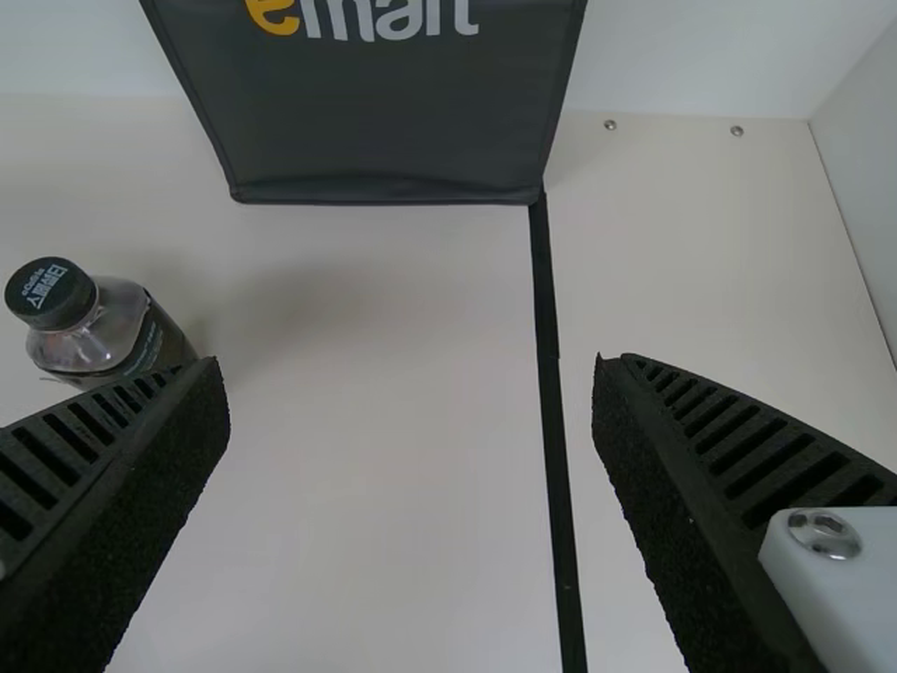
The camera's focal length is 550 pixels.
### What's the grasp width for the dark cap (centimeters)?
Around 3.8 cm.

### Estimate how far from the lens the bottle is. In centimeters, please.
Around 32.3 cm.

